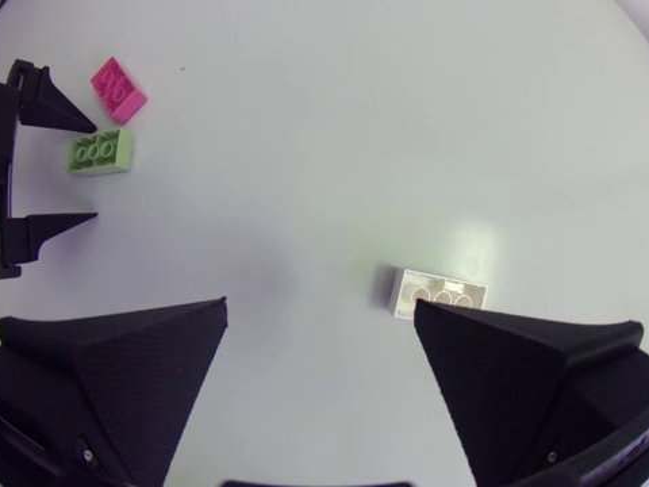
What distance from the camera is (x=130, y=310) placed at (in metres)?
0.211

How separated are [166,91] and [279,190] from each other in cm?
13.6

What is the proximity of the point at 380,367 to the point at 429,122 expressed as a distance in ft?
0.610

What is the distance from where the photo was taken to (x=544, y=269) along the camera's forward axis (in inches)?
8.29

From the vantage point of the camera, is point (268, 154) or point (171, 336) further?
point (268, 154)

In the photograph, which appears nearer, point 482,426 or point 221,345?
point 482,426

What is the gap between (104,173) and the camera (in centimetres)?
20.8

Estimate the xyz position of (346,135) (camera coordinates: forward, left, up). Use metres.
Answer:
(0.212, -0.016, 0.077)

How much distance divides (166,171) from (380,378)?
0.225 metres

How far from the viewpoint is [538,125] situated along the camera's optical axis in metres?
0.211

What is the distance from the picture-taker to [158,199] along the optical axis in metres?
0.212

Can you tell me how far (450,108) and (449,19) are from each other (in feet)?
0.335

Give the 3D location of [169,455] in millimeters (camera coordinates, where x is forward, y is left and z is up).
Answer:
(65, 44, -62)

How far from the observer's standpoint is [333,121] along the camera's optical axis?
0.212 metres

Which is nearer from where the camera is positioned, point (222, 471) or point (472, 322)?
point (472, 322)

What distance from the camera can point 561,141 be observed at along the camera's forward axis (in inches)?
8.31

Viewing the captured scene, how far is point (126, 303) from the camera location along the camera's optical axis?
21.2 centimetres

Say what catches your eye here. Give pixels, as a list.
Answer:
- white brick [441, 294]
